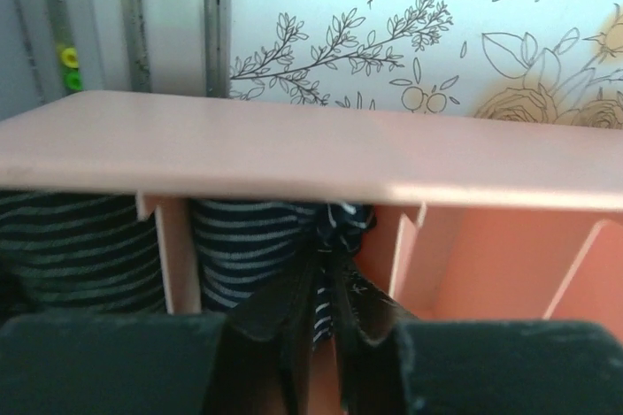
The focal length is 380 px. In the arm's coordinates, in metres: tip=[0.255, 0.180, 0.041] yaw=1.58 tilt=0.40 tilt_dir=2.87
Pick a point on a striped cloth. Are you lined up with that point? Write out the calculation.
Striped cloth: pixel (251, 234)
Where the gripper would land: (316, 220)
Gap right in the picture ≈ -0.024 m
Gap up in the picture ≈ 0.024 m (measured in the arm's xy plane; from this camera angle, the point appears below the landing spot)
Picture right, in the arm's axes = (cos(yaw), sin(yaw)) = (cos(1.58), sin(1.58)) = (-0.009, 1.000)
Picture up, in the arm's axes = (-sin(yaw), cos(yaw)) = (-1.000, -0.009)
Move = gap right * picture right + gap up * picture up = -0.024 * (-0.009, 1.000) + 0.024 * (-1.000, -0.009) = (-0.024, -0.024) m
Target = tip + move = (0.255, 0.180) + (-0.024, -0.024) = (0.231, 0.156) m
Length of the move = sqrt((-0.024)^2 + (-0.024)^2) = 0.034 m
Lined up (within 0.02 m)? 0.034 >= 0.02, so no
